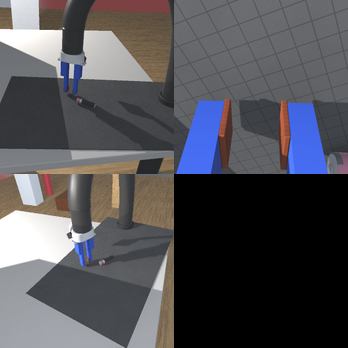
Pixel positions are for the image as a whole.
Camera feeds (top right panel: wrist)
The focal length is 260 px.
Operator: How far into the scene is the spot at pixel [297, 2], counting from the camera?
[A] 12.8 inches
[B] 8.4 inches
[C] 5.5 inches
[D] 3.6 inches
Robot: D
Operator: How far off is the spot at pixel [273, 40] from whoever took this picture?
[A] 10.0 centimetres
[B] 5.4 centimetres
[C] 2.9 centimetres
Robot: A
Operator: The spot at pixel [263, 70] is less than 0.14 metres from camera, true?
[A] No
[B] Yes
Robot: B
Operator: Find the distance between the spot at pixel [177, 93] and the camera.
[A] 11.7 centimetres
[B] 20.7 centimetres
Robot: A
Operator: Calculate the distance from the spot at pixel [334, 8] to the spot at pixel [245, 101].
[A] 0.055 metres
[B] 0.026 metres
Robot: A
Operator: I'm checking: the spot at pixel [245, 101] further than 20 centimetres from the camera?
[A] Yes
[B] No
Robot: B
